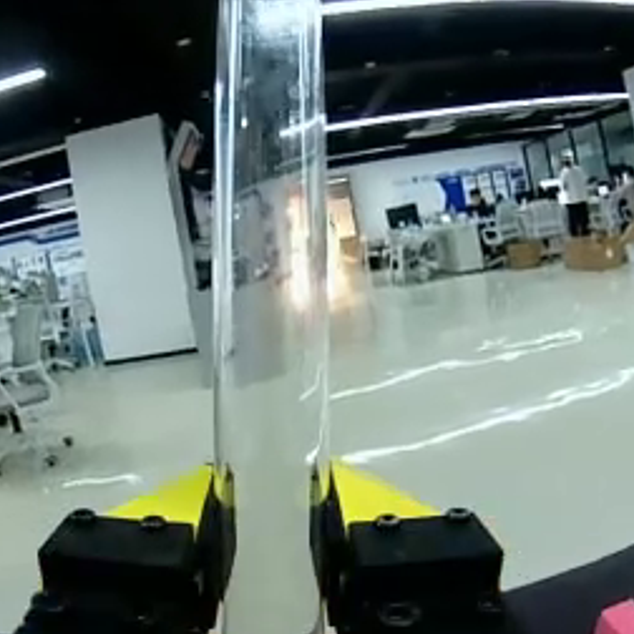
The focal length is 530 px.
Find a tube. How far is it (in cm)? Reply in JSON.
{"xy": [272, 318], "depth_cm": 10.4}
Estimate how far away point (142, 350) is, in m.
5.071
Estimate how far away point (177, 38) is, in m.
3.646
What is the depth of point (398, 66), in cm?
501.2
